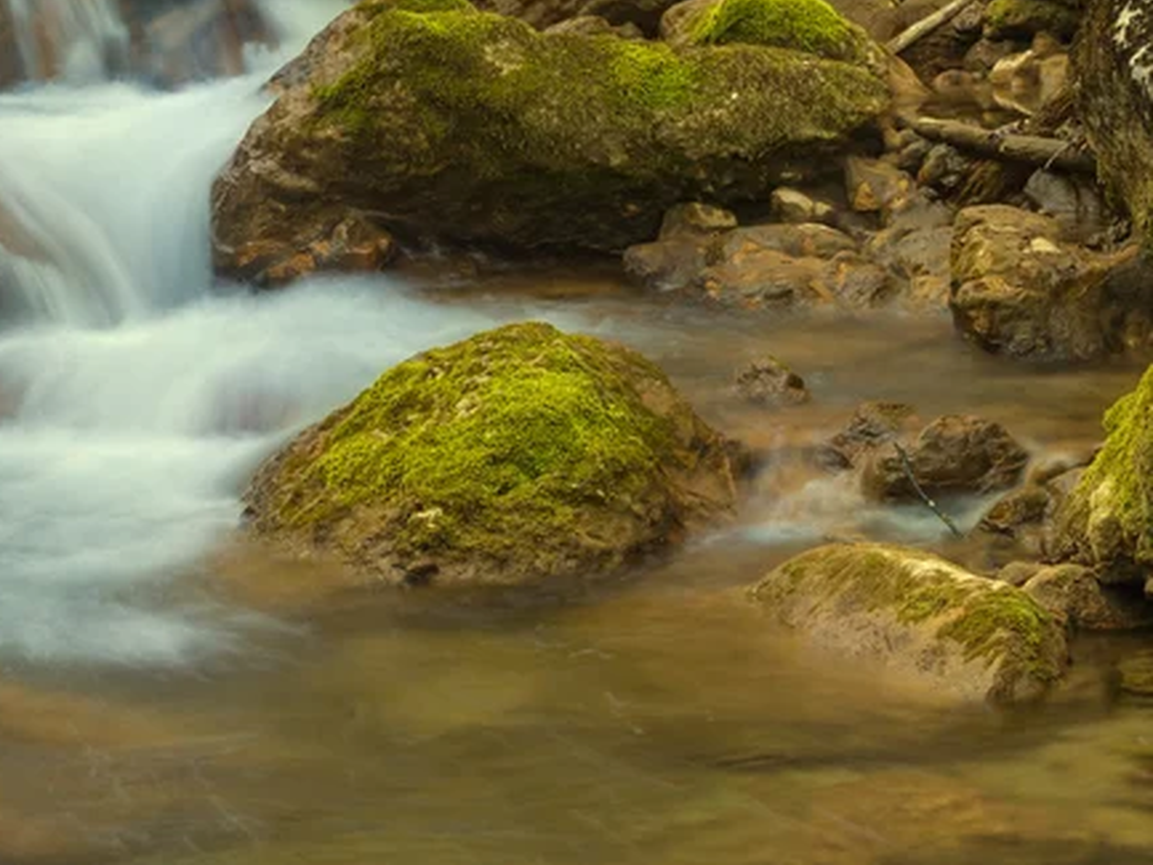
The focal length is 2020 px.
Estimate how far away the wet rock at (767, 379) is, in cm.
867.2
